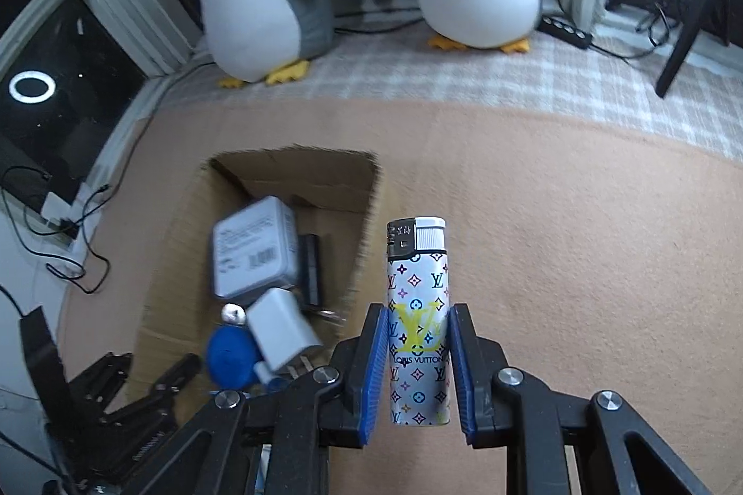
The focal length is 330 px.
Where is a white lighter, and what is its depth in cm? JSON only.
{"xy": [417, 302], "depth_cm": 11.2}
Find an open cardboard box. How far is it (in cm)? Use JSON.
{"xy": [331, 185], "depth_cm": 22.0}
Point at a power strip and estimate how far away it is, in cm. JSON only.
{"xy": [567, 32], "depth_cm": 27.5}
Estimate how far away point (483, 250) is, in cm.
21.2
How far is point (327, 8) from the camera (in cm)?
31.1
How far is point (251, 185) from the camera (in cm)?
25.0
